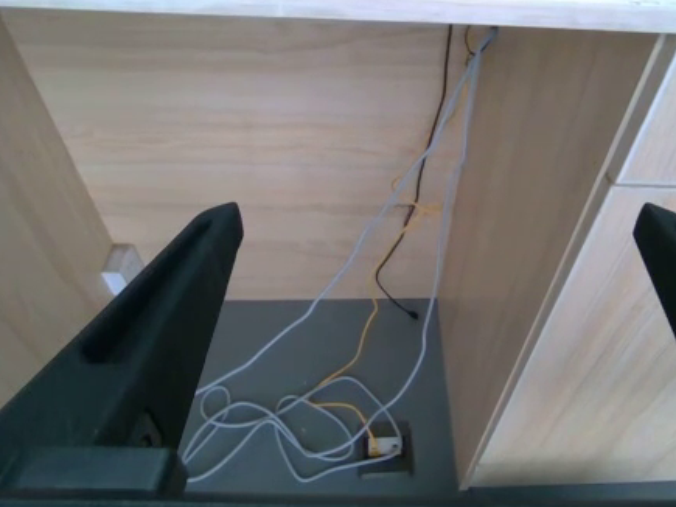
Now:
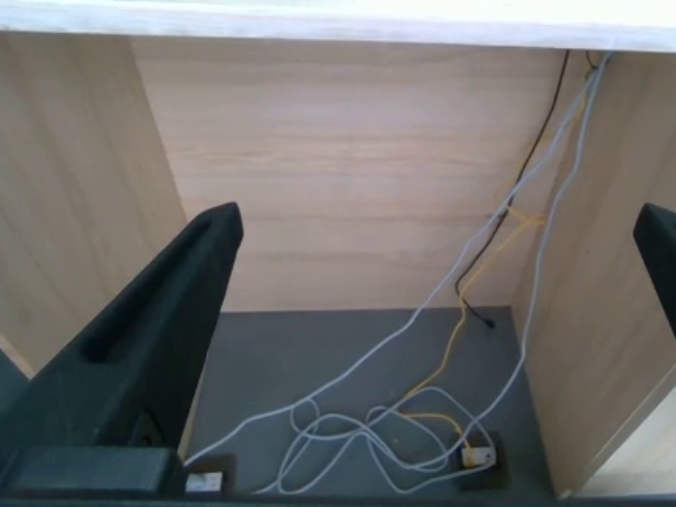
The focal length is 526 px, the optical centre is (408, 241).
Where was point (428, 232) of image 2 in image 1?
[340, 222]
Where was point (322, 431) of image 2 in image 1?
[230, 419]
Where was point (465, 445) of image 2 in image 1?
[369, 434]
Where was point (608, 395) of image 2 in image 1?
[486, 384]
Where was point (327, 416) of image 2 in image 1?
[237, 404]
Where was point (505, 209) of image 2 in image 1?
[413, 198]
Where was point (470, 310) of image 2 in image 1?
[390, 301]
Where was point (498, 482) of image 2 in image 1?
[404, 472]
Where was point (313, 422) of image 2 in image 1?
[222, 410]
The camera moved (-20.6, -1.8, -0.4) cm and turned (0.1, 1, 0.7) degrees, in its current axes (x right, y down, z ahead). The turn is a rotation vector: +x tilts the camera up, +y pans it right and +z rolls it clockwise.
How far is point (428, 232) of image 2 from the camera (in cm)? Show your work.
In image 1: (340, 222)
Lens distortion: small
With the camera's turn undone = (340, 222) rotated by (-0.1, -1, -0.7) degrees = (330, 224)
Shift in x = 330 - 428 = -98 px
Pixels from centre = 330 - 408 = -78 px
Depth = (focal length × move right - pixels from centre × move ahead) / shift = (526 × (-20.6) - (-78) × (-0.4)) / (-98) = (-10835.6 - 31.2) / (-98) = -10866.8 / (-98) = 110.9 cm
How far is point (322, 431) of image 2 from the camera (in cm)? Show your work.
In image 1: (230, 419)
Lens distortion: small
With the camera's turn undone = (230, 419) rotated by (-0.1, -1, -0.7) degrees = (222, 423)
Shift in x = 222 - 322 = -100 px
Pixels from centre = 222 - 408 = -186 px
Depth = (focal length × move right - pixels from centre × move ahead) / shift = (526 × (-20.6) - (-186) × (-0.4)) / (-100) = (-10835.6 - 74.4) / (-100) = -10910 / (-100) = 109.1 cm
